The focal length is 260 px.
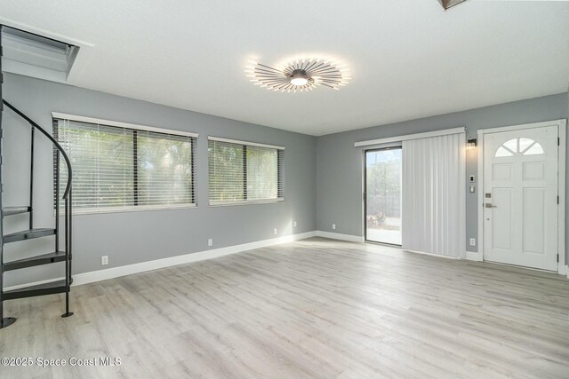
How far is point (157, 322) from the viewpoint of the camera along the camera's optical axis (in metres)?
2.55

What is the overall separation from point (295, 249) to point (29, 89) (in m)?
4.77

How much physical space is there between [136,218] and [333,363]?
347 centimetres

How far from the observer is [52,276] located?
3.38m

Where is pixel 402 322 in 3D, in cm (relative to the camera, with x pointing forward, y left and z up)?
(252, -113, -128)

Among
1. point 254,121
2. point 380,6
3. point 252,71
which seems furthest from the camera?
point 254,121

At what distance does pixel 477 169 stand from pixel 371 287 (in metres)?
3.03

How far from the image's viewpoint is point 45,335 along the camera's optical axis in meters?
2.32

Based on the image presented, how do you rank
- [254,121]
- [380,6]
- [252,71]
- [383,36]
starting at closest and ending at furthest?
[380,6]
[383,36]
[252,71]
[254,121]

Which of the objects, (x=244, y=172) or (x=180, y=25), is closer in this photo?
(x=180, y=25)

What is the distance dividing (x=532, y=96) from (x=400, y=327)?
420cm

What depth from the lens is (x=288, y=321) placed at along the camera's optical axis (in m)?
2.55

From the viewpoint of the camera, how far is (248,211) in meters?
5.54

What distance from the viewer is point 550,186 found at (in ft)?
13.1

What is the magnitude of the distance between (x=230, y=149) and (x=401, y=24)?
3729 mm

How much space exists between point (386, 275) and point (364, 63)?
290 centimetres

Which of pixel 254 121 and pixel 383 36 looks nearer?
pixel 383 36

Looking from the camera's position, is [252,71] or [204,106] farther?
[204,106]

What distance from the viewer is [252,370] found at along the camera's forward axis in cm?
187

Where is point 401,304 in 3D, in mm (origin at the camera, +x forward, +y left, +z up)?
(2902, -1291, -1277)

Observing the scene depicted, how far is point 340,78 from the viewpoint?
3271 mm

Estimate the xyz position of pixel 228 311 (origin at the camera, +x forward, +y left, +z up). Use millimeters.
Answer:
(2783, 589, -1290)

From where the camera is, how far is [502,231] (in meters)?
4.41
